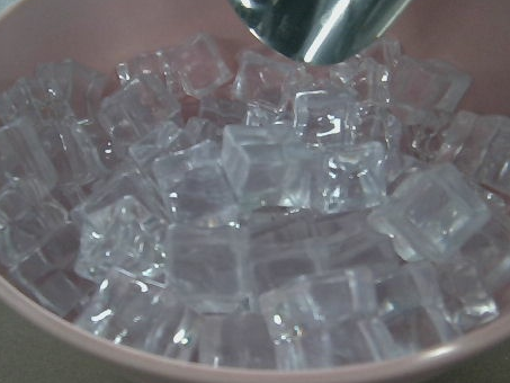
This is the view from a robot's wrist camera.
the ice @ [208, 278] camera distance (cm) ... 14
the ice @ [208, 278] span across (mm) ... 21
